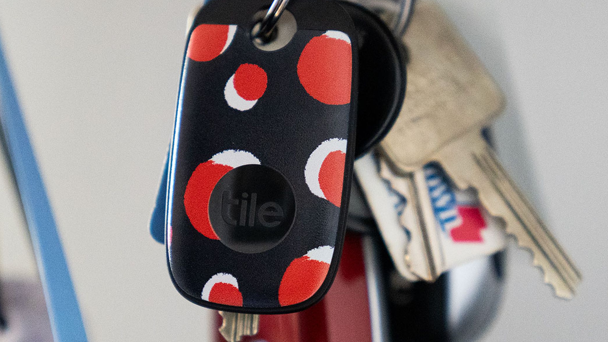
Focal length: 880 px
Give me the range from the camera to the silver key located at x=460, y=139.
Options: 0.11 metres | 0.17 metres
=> 0.17 metres
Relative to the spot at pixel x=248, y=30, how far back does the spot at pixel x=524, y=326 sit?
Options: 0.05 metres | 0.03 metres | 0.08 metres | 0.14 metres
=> 0.08 metres
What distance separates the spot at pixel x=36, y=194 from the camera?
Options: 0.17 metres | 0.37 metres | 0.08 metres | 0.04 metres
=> 0.17 metres
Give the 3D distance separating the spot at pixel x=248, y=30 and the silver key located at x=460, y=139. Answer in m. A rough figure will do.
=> 0.05 metres
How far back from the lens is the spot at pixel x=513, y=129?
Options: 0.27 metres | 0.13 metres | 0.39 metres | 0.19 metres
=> 0.19 metres
